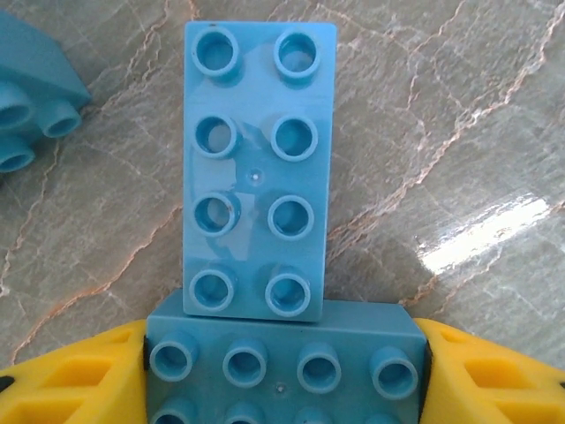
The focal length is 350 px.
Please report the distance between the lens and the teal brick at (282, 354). The depth is 7.6 cm.
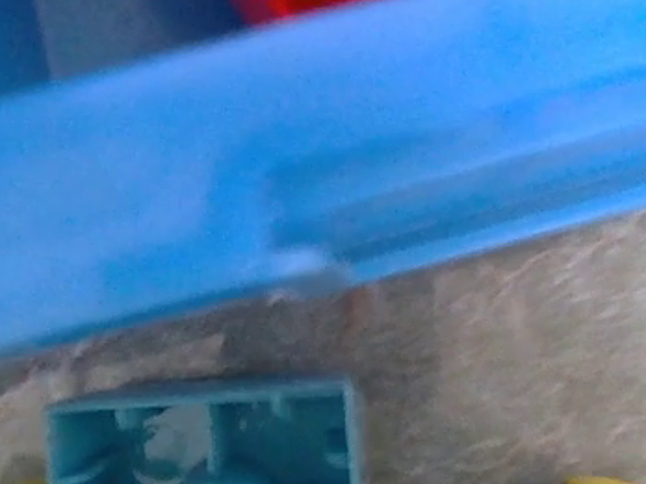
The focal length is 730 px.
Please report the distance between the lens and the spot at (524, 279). The depth is 9.9 cm.
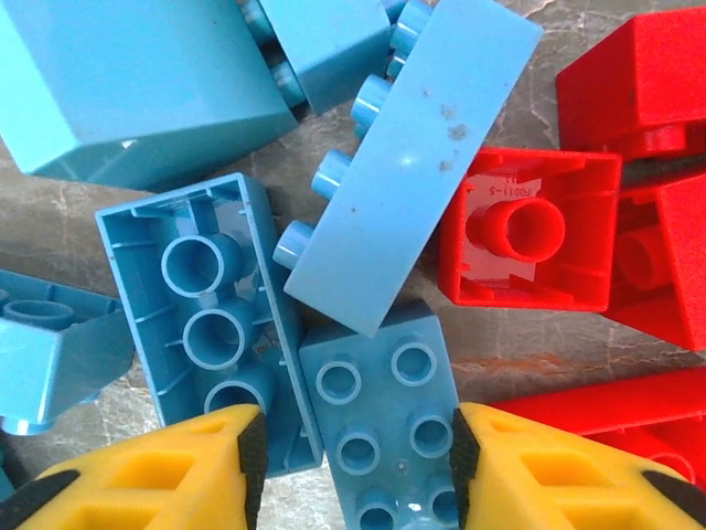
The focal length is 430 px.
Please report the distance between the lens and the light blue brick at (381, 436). The depth is 9.5 cm.
